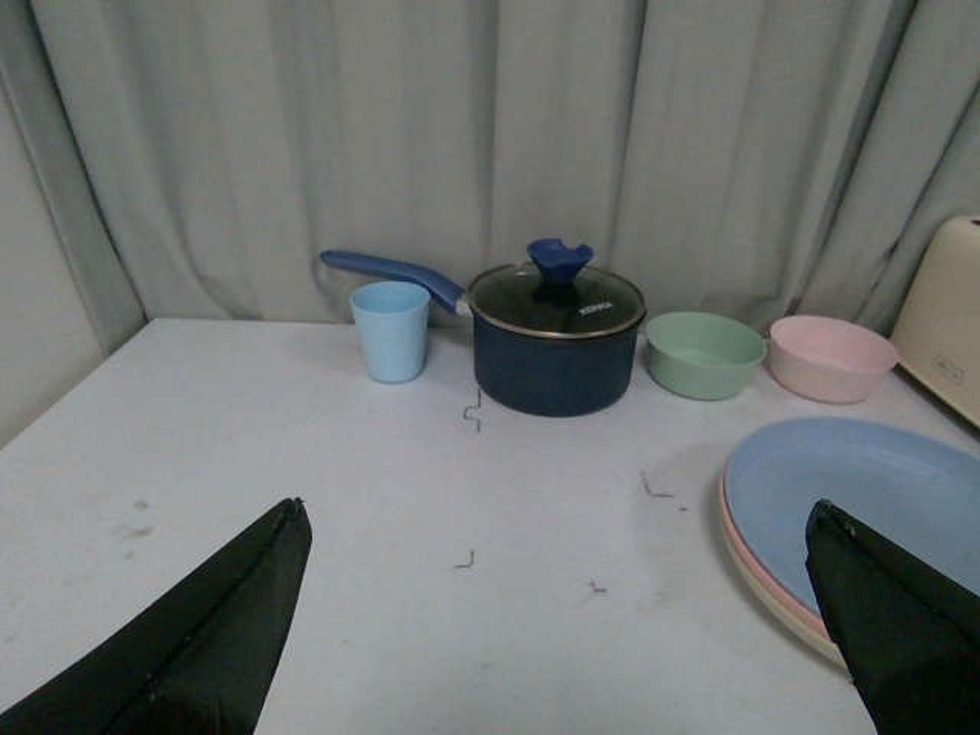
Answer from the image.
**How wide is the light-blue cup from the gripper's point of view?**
~65 millimetres

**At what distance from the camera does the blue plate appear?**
~476 millimetres

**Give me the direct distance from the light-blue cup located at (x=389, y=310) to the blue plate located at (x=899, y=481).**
~475 millimetres

